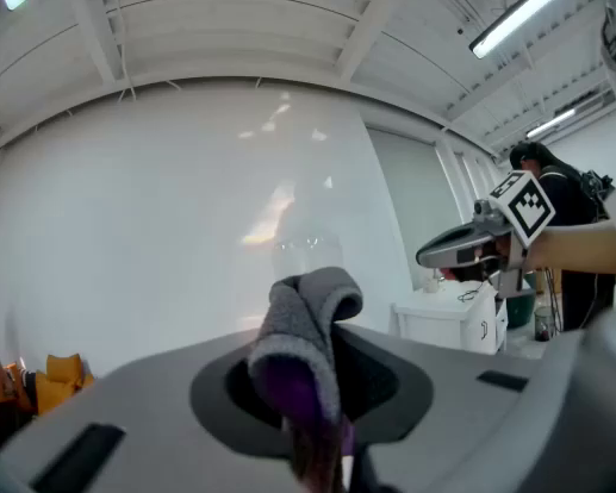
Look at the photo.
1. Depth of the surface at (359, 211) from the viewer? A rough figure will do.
1.20 metres
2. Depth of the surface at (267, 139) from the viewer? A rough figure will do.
1.09 metres
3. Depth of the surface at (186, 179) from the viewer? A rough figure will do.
0.90 metres
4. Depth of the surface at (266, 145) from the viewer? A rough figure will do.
1.08 metres
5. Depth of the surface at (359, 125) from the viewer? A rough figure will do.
1.38 metres
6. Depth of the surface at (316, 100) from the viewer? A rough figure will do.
1.29 metres
